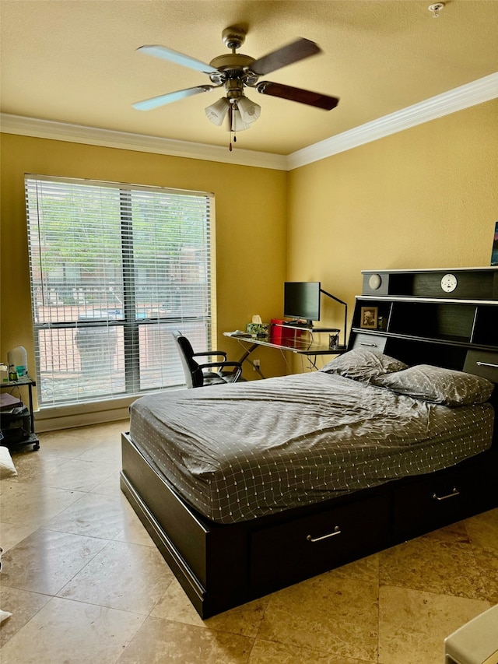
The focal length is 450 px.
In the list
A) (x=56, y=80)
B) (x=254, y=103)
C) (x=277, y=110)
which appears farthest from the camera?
(x=277, y=110)

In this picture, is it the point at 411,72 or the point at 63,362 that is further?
the point at 63,362

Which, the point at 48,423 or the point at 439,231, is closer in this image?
the point at 439,231

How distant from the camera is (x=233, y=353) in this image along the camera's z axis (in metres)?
5.12

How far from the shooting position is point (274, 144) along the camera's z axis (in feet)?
15.3

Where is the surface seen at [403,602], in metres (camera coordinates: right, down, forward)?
(0.68, 1.19, 1.97)

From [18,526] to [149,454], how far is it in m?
0.86

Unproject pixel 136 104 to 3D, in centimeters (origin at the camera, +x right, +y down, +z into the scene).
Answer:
(-68, -137, 270)

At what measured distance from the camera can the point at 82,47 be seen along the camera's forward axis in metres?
2.66

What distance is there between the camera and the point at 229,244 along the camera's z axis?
5.00 m

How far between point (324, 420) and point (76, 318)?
2861mm

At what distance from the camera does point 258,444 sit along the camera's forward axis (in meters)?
2.05

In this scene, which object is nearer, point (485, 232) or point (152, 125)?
point (485, 232)

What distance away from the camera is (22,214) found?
4.00 meters

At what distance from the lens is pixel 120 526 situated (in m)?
2.56

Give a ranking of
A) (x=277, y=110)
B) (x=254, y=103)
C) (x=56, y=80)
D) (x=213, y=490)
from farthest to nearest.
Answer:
(x=277, y=110) > (x=56, y=80) > (x=254, y=103) > (x=213, y=490)

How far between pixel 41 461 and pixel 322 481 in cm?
247

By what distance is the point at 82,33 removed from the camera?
2.50 meters

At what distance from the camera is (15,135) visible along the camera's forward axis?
3906 mm

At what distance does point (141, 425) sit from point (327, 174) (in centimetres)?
330

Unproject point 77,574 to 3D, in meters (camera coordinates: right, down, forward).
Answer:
(-0.82, 1.17, 2.14)

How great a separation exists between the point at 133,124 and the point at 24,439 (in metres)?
2.91

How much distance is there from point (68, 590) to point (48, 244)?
306 cm
